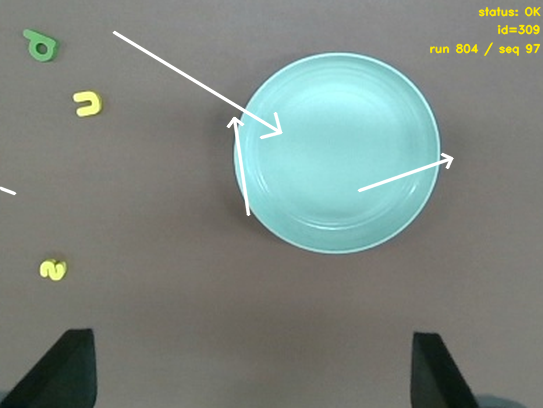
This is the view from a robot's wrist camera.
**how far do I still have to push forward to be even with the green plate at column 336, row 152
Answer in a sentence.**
Depth-wise, along the approach, the green plate at column 336, row 152 lies in front of the fingers by 37.7 cm.

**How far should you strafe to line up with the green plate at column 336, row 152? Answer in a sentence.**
The lateral offset of the green plate at column 336, row 152 from the gripper fingertips is 5.6 cm right.

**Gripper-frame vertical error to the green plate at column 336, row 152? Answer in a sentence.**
Looking through the wrist camera, the vertical separation between the gripper's forward line and the green plate at column 336, row 152 is 1.3 cm up.

